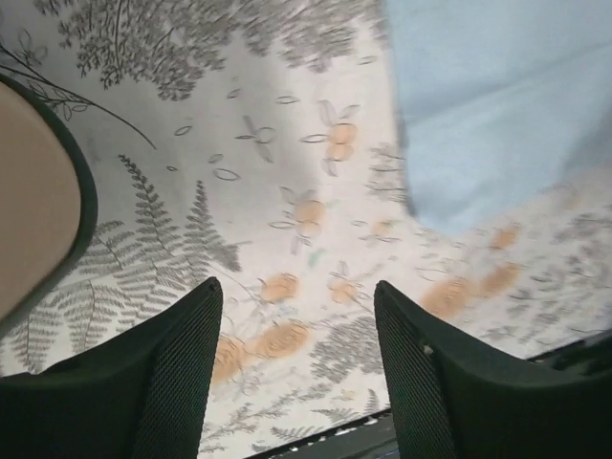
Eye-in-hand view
lateral correction for the light-blue cloth at (524, 74): right
approach-axis distance from the jaw tips to the light-blue cloth at (524, 74) (m): 0.09
